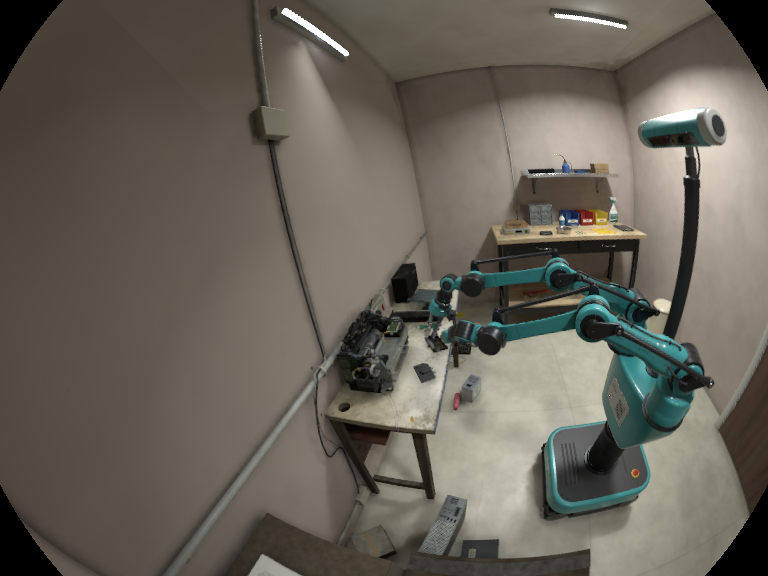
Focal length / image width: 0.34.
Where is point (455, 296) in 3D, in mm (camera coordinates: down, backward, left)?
(52, -1535, -433)

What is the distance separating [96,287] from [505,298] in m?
2.51

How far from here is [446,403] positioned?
167.9 cm

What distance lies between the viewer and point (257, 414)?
58.6 centimetres

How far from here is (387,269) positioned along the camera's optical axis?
1590 millimetres

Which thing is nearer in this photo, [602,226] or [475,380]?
[475,380]

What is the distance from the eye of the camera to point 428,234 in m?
2.77

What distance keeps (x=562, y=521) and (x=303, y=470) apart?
124.8cm

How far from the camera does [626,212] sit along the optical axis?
1.87 meters

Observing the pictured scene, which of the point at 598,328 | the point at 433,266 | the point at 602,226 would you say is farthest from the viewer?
the point at 433,266

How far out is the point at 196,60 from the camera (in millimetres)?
356

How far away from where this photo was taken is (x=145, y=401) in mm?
312

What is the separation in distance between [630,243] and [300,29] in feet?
9.16

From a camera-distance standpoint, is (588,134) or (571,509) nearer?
(571,509)

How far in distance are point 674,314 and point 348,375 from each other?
1129 millimetres

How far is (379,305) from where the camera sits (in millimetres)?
1307

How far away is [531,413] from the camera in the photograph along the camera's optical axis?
137.9cm

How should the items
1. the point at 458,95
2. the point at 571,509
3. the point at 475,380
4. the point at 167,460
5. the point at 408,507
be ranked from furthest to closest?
the point at 458,95, the point at 475,380, the point at 408,507, the point at 571,509, the point at 167,460

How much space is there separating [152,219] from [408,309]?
132.4 cm

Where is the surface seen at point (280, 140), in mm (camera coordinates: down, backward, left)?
(-485, -714, 340)

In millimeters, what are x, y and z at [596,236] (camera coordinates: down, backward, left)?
(-428, -1625, -1765)

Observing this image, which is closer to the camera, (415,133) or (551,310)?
(551,310)

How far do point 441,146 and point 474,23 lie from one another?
1340 mm
